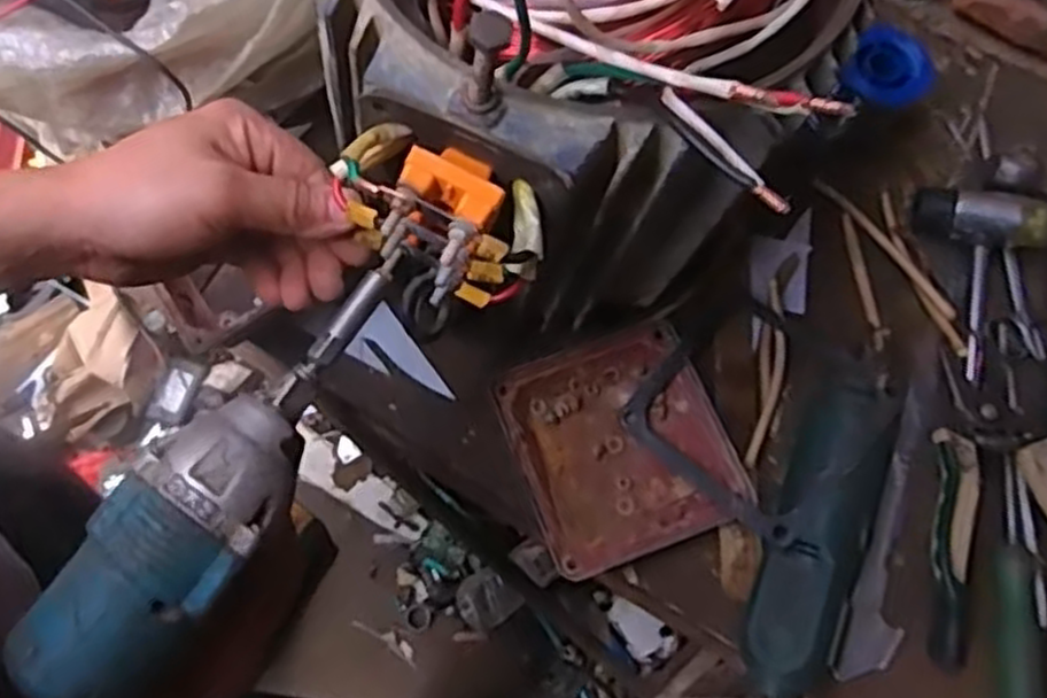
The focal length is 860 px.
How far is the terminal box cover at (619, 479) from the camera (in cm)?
52.5
